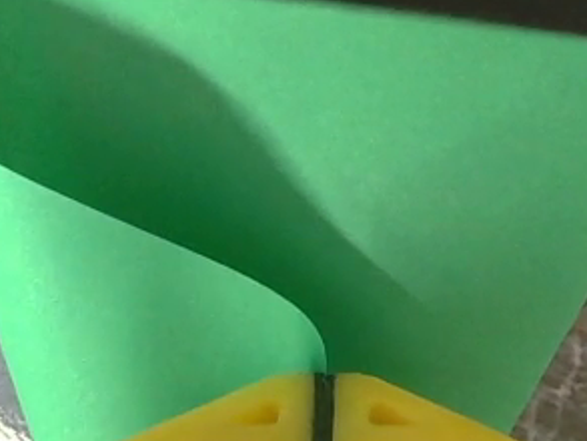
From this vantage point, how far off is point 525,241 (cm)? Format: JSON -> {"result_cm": 9.2}
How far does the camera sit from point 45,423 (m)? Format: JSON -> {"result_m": 0.118}
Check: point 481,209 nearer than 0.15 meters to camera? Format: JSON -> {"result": true}
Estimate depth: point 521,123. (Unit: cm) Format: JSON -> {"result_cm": 8.9}
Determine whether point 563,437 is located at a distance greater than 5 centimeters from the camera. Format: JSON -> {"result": true}
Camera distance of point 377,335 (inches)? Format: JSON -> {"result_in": 3.9}
